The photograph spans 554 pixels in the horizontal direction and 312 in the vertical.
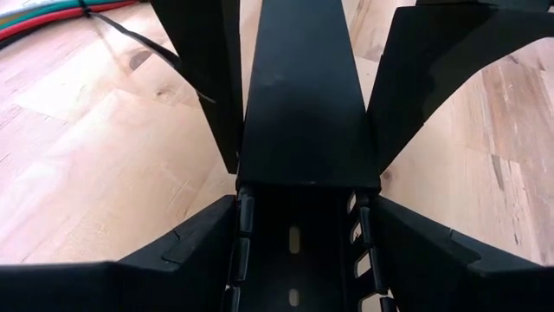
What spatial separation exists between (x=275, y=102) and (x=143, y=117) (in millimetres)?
99

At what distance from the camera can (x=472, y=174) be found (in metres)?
0.169

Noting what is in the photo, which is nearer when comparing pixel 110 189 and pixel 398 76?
pixel 398 76

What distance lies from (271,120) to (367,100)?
11.6 cm

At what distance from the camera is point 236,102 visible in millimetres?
92

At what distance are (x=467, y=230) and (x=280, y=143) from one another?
116 mm

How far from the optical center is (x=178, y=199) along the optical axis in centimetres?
14.2

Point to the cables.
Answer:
(52, 16)

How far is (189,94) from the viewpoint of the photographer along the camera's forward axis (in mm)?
186

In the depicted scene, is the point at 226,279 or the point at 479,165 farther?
the point at 479,165

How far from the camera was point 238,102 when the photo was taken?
0.094 meters

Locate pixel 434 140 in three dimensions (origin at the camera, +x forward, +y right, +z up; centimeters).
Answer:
(18.3, 10.2, 1.2)

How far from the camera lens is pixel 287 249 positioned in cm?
10.9

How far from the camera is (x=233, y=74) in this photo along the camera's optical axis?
83 mm

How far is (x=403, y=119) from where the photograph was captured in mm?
98

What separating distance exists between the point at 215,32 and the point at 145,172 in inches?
4.01

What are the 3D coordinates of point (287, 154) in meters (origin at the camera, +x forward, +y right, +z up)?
(0.100, 0.003, 0.002)
